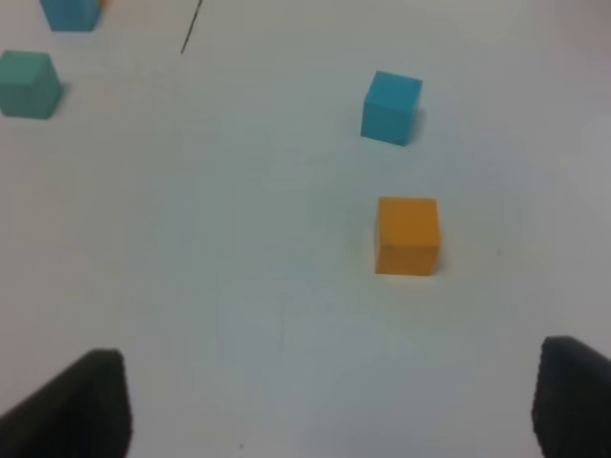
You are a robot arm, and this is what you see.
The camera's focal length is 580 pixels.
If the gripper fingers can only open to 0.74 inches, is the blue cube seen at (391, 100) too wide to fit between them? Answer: yes
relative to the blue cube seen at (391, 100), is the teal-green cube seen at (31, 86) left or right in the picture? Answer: left
